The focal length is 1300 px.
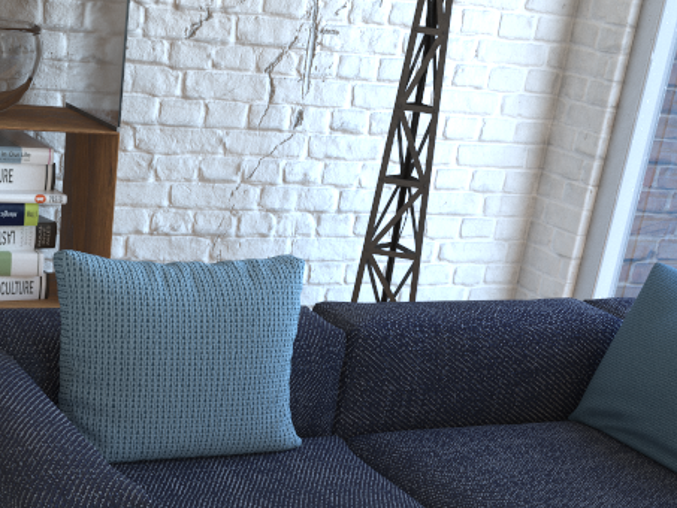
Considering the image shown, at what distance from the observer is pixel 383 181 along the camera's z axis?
3.64 meters

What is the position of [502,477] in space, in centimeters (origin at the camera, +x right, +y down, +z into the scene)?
(35, 46, 274)

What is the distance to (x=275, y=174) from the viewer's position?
12.7 feet

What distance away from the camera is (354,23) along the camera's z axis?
153 inches

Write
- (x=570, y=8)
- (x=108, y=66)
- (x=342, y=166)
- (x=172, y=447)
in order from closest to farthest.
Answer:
(x=172, y=447) → (x=108, y=66) → (x=342, y=166) → (x=570, y=8)

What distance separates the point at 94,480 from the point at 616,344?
5.42ft

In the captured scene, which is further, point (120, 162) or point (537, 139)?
point (537, 139)

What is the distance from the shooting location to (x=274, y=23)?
3.77m

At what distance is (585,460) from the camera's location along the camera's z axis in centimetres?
292

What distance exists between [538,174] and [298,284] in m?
1.82

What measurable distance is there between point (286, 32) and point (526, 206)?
1.04 metres

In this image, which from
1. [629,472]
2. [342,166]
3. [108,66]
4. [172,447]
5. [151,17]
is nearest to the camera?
[172,447]

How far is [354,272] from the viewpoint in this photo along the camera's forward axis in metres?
4.10

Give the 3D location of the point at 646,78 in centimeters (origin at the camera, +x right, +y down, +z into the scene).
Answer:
(87, -47, 404)

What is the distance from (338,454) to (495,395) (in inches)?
21.3

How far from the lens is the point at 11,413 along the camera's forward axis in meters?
2.07

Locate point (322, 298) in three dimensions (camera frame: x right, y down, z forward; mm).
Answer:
(-50, 134, 4064)

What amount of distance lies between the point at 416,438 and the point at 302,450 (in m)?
0.31

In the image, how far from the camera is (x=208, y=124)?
374 centimetres

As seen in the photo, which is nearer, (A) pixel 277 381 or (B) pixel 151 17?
(A) pixel 277 381

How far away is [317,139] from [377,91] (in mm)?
223

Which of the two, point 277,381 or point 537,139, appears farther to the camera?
point 537,139

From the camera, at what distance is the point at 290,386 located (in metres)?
2.84
